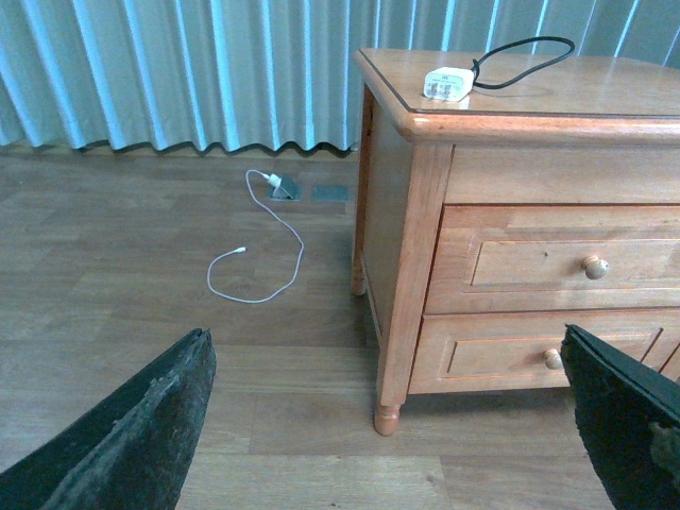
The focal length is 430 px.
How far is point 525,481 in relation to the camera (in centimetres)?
61.6

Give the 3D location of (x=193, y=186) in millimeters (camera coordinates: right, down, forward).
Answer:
(-508, -260, 1474)

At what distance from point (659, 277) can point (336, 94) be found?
1378mm

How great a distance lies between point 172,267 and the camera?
1.061 meters

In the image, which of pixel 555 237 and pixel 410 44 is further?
pixel 410 44

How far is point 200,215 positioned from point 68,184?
1.851 ft

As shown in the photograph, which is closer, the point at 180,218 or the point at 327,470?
the point at 327,470

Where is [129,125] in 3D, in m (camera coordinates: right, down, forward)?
(-0.841, -0.540, 1.679)

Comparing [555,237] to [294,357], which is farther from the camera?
[294,357]

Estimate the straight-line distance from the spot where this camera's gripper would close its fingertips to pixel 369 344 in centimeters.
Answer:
76.3

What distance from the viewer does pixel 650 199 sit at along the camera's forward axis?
0.445 m

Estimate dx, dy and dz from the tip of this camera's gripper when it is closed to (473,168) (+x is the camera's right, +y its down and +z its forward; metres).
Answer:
(0.120, -0.111, 0.307)

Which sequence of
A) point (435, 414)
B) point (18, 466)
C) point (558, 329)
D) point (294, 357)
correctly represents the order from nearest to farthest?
point (18, 466)
point (558, 329)
point (435, 414)
point (294, 357)

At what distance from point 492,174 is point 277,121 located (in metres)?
1.415

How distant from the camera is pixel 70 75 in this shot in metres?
1.555

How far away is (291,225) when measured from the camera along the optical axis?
4.098 feet

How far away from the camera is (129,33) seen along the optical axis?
1.451 meters

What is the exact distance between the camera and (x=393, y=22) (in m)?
1.487

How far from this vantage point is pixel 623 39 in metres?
1.497

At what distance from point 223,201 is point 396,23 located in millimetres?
874

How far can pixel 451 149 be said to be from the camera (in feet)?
1.288

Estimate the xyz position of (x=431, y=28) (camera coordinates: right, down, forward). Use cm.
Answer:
(32.7, -82.6, 149.2)

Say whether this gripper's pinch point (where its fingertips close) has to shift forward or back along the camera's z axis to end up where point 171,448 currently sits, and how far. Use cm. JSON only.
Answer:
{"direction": "back", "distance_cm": 2.0}

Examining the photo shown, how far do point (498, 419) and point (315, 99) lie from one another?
53.40 inches

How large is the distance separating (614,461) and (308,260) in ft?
3.366

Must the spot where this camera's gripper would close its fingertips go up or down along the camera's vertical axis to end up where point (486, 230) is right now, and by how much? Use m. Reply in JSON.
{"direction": "up", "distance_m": 0.054}

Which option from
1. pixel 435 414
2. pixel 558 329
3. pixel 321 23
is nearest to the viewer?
pixel 558 329
